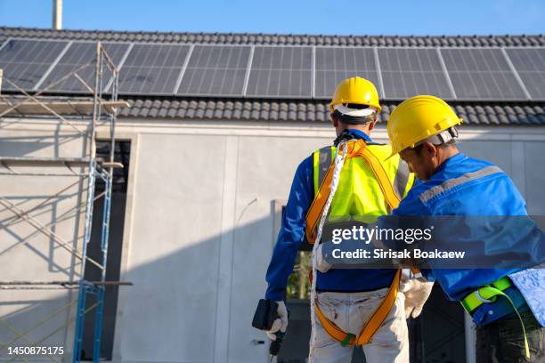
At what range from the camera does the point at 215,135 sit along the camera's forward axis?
10961 millimetres

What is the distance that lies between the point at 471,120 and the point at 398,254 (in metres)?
8.01

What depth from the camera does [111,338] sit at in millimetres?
15859

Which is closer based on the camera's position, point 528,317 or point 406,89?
point 528,317

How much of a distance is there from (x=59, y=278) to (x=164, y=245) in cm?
153

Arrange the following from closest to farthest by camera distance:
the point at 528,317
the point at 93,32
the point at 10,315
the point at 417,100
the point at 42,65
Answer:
the point at 528,317 → the point at 417,100 → the point at 10,315 → the point at 42,65 → the point at 93,32

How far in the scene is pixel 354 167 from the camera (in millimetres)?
3908

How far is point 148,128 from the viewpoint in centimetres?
1103

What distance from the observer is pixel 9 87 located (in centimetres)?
1176

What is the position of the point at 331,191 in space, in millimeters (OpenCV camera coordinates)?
(304, 53, 3811)

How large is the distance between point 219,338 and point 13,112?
14.8 ft

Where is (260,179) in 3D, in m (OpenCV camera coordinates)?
(-0.17, -0.03, 10.77)

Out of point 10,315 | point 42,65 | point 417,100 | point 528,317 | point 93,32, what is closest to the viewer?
point 528,317

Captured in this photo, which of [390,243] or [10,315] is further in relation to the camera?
[10,315]

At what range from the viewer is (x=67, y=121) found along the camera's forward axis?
11.0m

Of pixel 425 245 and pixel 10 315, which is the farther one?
pixel 10 315

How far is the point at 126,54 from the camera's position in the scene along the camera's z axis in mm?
13031

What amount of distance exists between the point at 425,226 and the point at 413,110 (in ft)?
1.74

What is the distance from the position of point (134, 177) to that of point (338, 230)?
24.8 feet

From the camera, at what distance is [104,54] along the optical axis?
11.0 meters

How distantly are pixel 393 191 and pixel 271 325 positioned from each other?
933 millimetres

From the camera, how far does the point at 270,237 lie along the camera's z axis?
10.5 meters

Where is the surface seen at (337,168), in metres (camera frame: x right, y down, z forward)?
(0.34, -0.07, 3.85)
